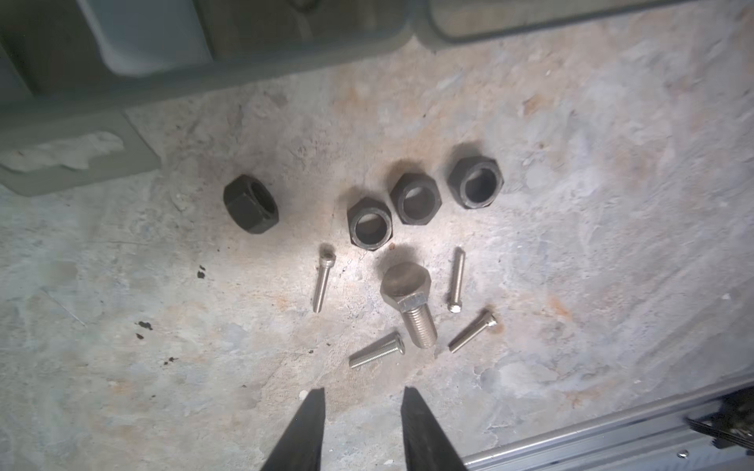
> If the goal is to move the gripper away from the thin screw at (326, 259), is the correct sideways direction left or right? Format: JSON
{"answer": "right"}
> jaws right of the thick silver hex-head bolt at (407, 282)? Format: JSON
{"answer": false}
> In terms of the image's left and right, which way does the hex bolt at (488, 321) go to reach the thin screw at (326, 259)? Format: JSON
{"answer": "left"}
